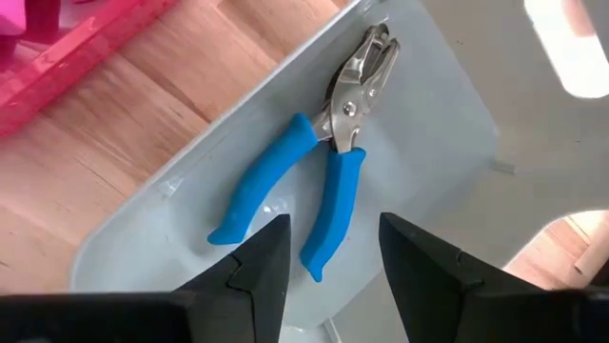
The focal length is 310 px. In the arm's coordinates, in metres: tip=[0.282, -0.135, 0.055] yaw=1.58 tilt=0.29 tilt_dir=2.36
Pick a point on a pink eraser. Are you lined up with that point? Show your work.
Pink eraser: at (9, 31)
Where the gripper would land: (305, 188)
Error right in the image ≈ -0.120 m
Error up in the image ≈ 0.070 m
Image right, in the arm's axes = (cos(yaw), sin(yaw)) = (cos(1.58), sin(1.58)) = (-0.009, 1.000)
Image up, in the arm's axes = (-sin(yaw), cos(yaw)) = (-1.000, -0.009)
Move = error right · image right + error up · image up = -0.120 · (-0.009, 1.000) + 0.070 · (-1.000, -0.009) = (-0.069, -0.121) m
New position = tip + move = (0.282, -0.135) + (-0.069, -0.121) = (0.213, -0.256) m
Length of the move = √((-0.069)² + (-0.121)²) = 0.139 m
Lined up (within 0.02 m)? 0.139 ≥ 0.02, so no
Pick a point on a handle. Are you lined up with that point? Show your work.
Handle: at (328, 232)
Where the gripper would land: (305, 188)
Error right in the image ≈ 0.010 m
Error up in the image ≈ -0.022 m
Image right, in the arm's axes = (cos(yaw), sin(yaw)) = (cos(1.58), sin(1.58)) = (-0.009, 1.000)
Image up, in the arm's axes = (-sin(yaw), cos(yaw)) = (-1.000, -0.009)
Move = error right · image right + error up · image up = 0.010 · (-0.009, 1.000) + (-0.022) · (-1.000, -0.009) = (0.022, 0.010) m
New position = tip + move = (0.282, -0.135) + (0.022, 0.010) = (0.304, -0.125) m
Length of the move = √(0.022² + 0.010²) = 0.024 m
Lined up (within 0.02 m)? 0.024 ≥ 0.02, so no
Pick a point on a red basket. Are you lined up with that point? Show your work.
Red basket: at (64, 62)
Where the gripper would land: (305, 188)
Error right in the image ≈ -0.095 m
Error up in the image ≈ 0.058 m
Image right, in the arm's axes = (cos(yaw), sin(yaw)) = (cos(1.58), sin(1.58)) = (-0.009, 1.000)
Image up, in the arm's axes = (-sin(yaw), cos(yaw)) = (-1.000, -0.009)
Move = error right · image right + error up · image up = -0.095 · (-0.009, 1.000) + 0.058 · (-1.000, -0.009) = (-0.057, -0.096) m
New position = tip + move = (0.282, -0.135) + (-0.057, -0.096) = (0.225, -0.231) m
Length of the move = √((-0.057)² + (-0.096)²) = 0.112 m
Lined up (within 0.02 m)? 0.112 ≥ 0.02, so no
